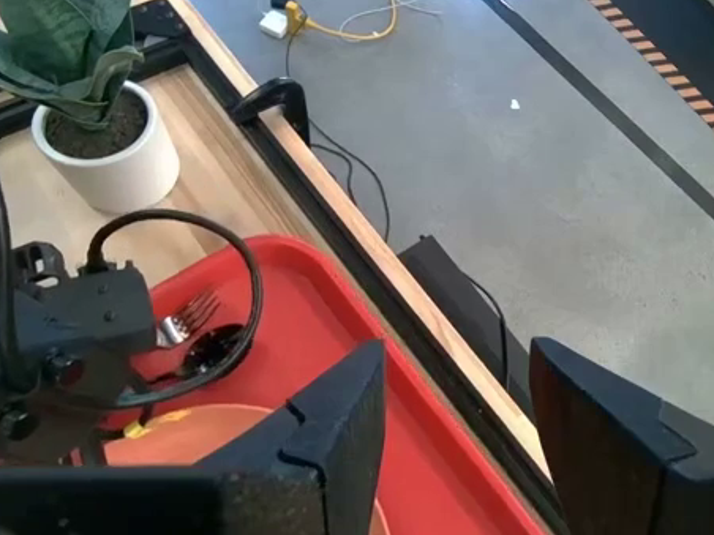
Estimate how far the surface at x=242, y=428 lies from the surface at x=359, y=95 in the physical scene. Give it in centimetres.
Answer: 145.5 cm
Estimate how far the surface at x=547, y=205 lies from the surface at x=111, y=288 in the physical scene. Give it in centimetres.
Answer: 143.2 cm
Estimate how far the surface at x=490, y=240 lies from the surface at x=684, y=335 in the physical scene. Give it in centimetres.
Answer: 62.3 cm
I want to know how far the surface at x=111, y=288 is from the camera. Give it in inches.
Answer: 13.1 in or so.
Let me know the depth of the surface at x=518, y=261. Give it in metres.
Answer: It's roughly 1.460 m from the lens.
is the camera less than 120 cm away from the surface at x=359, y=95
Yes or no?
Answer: No.
